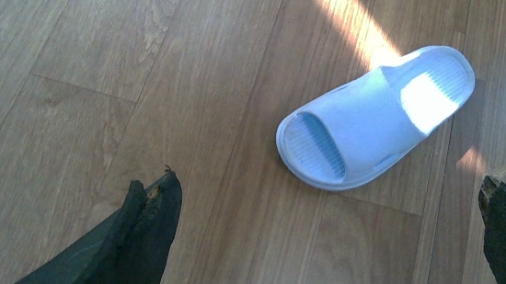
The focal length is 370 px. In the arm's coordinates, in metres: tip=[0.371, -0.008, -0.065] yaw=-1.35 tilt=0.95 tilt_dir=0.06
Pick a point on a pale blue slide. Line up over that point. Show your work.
Pale blue slide: pixel (348, 135)
Spot straight below the gripper: (229, 241)
Gap right in the picture ≈ 0.104 m
Gap up in the picture ≈ 0.101 m
Picture right, in the arm's axes = (cos(yaw), sin(yaw)) = (cos(-1.35), sin(-1.35)) = (0.219, -0.976)
Picture up, in the arm's axes = (-sin(yaw), cos(yaw)) = (0.976, 0.219)
Move = gap right * picture right + gap up * picture up = 0.104 * (0.219, -0.976) + 0.101 * (0.976, 0.219) = (0.121, -0.079) m
Goal = tip + move = (0.371, -0.008) + (0.121, -0.079) = (0.492, -0.087) m
Length of the move = sqrt(0.121^2 + (-0.079)^2) = 0.145 m
Lined up before the move (within 0.02 m)? 0.145 >= 0.02, so no
